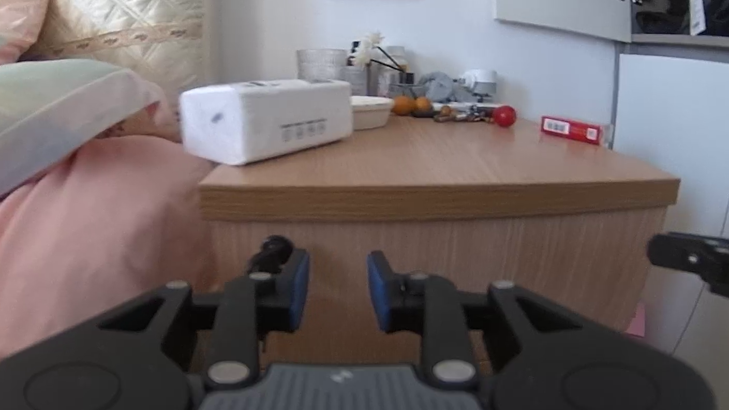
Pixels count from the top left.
Query: Splitting the photo down the middle, which half would be safe to throw away if the red cigarette box near [587, 132] is needed, left or right?
A. left
B. right
Result: A
Query: If the red cigarette box near [587, 132] is the target, which direction of camera turn would worsen the aim, right or left?
A. left
B. right
Result: A
